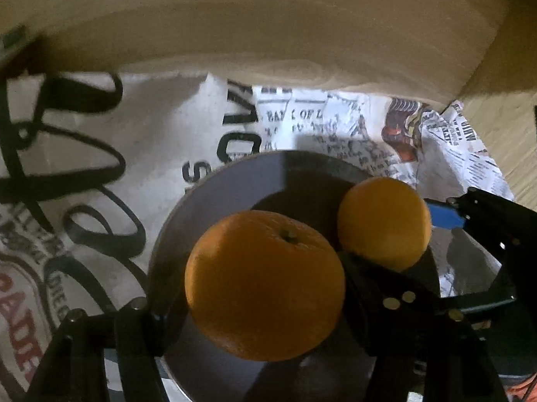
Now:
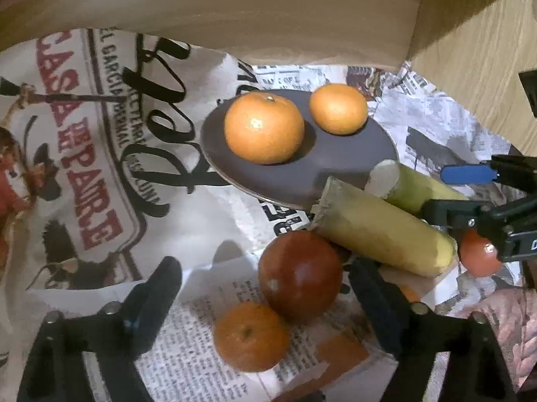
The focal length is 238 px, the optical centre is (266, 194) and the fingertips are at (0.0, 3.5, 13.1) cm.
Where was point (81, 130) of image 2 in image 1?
out of view
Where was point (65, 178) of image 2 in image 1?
out of view
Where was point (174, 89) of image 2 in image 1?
[99, 167]
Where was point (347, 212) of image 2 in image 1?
out of view
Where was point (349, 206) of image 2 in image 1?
out of view
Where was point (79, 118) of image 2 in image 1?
out of view
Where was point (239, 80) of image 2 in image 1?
[226, 125]
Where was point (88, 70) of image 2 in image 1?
out of view
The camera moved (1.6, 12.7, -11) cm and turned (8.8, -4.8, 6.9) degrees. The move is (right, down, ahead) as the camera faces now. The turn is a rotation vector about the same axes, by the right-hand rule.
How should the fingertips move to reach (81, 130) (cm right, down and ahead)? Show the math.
In image 1: out of view, so can't triangulate
Depth ~ 16.3 cm
Right of the camera ~ -17.0 cm
Down from the camera ~ -5.9 cm
Offset = (right, down, depth) - fingertips = (-17.0, -5.9, 16.3) - (0.0, 3.5, 13.1) = (-17.0, -9.4, 3.2) cm
Would closing now pinch that exact spot? no
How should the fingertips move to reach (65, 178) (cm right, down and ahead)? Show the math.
In image 1: out of view, so can't triangulate
Depth ~ 16.9 cm
Right of the camera ~ -19.6 cm
Down from the camera ~ -1.6 cm
Offset = (right, down, depth) - fingertips = (-19.6, -1.6, 16.9) - (0.0, 3.5, 13.1) = (-19.6, -5.1, 3.8) cm
Would closing now pinch that exact spot? no
